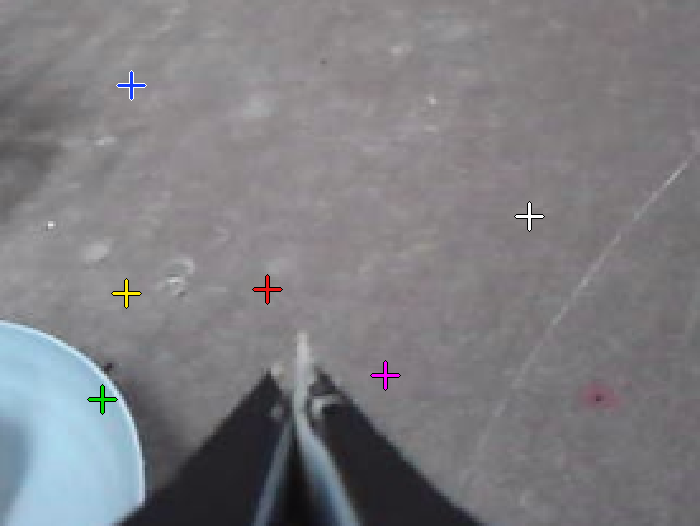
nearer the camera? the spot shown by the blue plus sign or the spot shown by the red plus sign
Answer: The spot shown by the red plus sign
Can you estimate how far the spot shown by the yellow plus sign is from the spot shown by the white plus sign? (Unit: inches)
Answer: 6.1 inches
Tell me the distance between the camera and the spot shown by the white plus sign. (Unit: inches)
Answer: 15.0 inches
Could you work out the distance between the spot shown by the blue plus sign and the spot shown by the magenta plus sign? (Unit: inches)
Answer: 10.9 inches
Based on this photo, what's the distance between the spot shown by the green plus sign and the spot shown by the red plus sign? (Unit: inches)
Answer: 3.4 inches
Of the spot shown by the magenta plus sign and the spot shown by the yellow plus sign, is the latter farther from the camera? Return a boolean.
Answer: True
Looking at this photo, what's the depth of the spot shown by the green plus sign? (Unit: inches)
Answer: 11.6 inches
